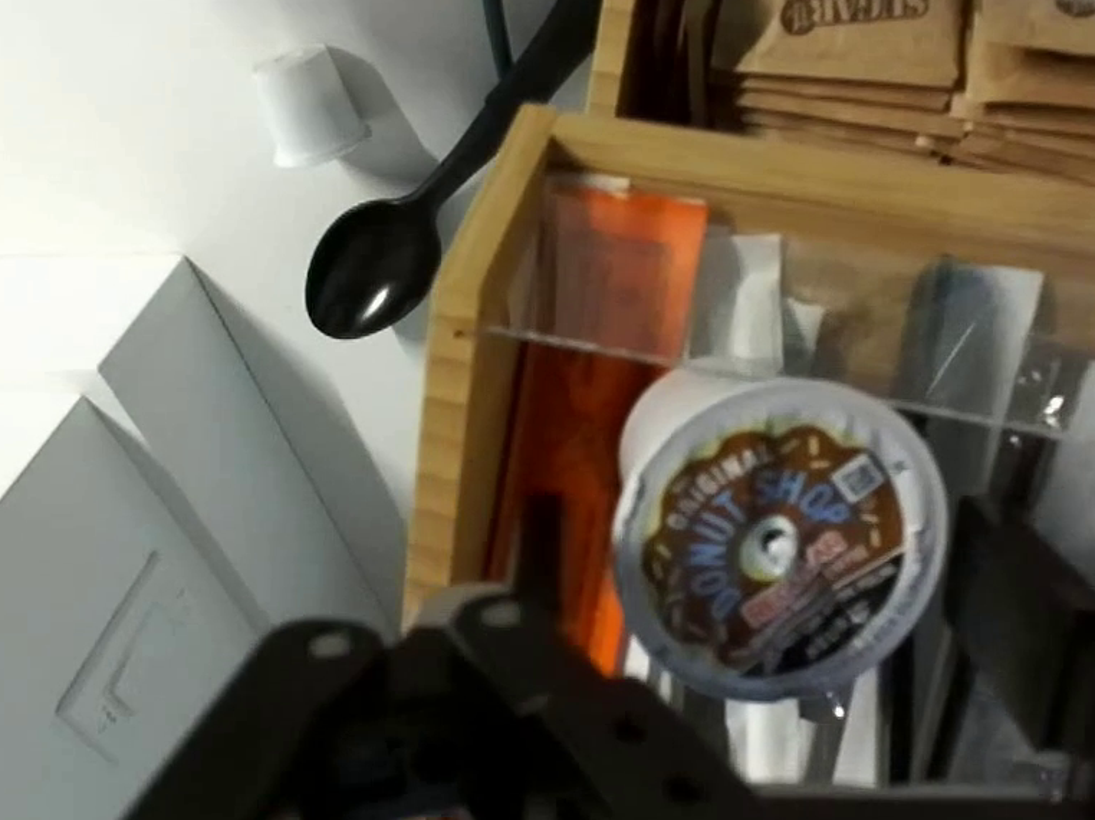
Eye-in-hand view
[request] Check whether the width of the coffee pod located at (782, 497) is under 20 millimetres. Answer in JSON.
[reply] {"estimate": false}
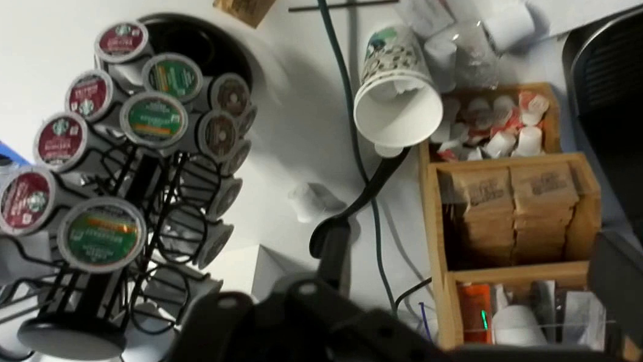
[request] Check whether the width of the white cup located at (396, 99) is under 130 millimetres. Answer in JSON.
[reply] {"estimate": true}
